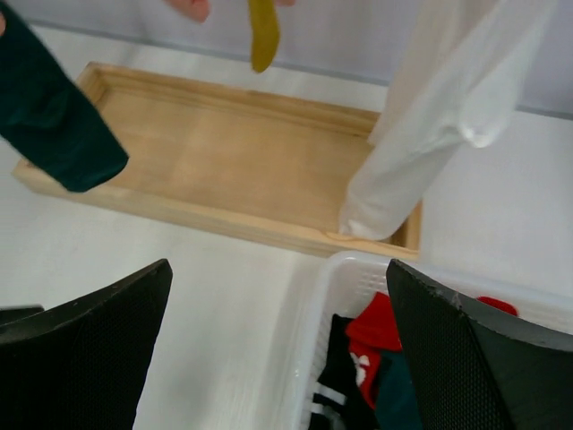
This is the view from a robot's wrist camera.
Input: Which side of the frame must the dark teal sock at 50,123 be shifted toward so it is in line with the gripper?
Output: right
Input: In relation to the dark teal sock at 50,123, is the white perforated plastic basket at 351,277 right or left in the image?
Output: right
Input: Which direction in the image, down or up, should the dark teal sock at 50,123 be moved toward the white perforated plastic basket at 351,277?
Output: down
